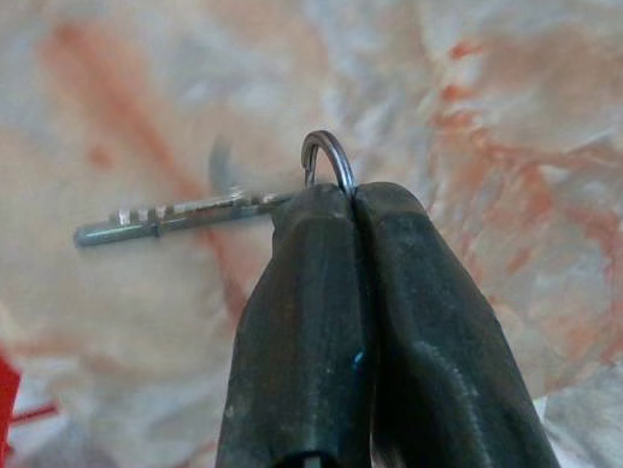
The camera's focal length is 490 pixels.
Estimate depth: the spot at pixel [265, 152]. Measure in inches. 10.1in
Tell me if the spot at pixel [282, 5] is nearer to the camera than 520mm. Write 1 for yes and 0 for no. 1
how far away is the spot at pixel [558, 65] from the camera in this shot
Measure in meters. 0.278m
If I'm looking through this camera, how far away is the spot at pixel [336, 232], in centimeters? 7.0cm
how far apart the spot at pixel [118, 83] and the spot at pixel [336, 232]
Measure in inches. 7.3in
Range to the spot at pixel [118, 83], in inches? 8.5in
